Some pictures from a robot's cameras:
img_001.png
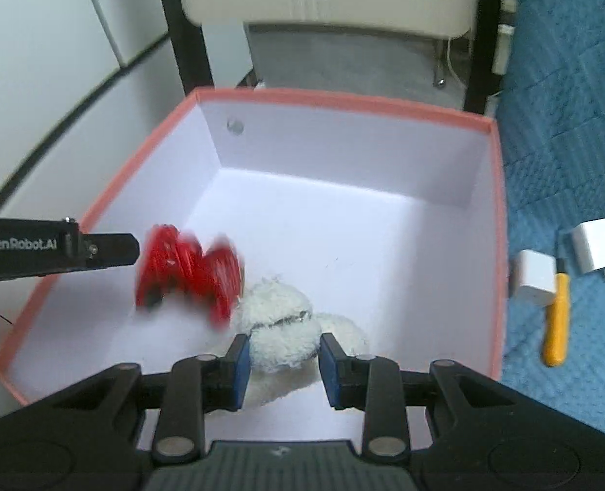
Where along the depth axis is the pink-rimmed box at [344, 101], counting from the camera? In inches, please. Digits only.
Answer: 11.7
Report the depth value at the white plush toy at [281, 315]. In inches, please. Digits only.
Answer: 5.7
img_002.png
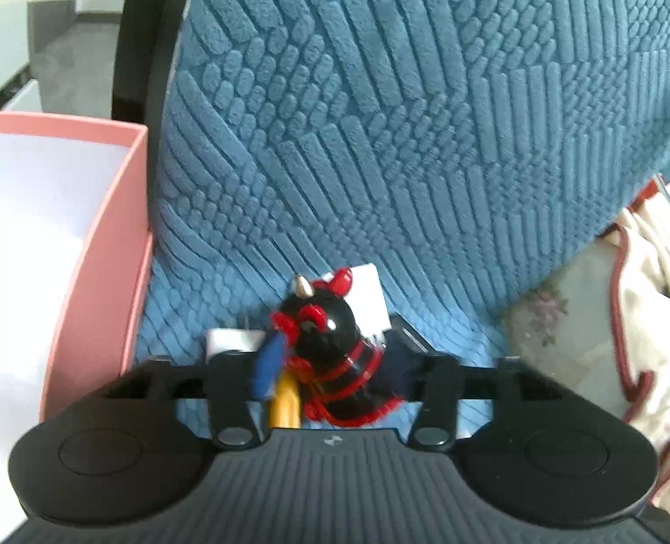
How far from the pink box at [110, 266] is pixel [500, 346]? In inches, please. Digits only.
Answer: 13.8
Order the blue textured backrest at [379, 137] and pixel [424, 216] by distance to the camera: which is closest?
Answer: blue textured backrest at [379, 137]
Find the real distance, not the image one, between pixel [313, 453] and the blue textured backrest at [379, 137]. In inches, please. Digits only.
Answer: 6.1
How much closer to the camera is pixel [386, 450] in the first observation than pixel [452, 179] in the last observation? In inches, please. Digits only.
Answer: 5.4
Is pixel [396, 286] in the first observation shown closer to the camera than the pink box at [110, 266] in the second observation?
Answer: no
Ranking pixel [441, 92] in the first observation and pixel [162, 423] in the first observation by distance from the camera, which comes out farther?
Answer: pixel [441, 92] in the first observation
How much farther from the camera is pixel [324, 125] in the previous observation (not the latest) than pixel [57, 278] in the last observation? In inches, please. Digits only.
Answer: 5.9
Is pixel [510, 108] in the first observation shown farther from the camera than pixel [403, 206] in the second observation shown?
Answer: yes
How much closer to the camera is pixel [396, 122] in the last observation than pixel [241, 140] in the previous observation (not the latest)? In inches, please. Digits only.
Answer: 8.5
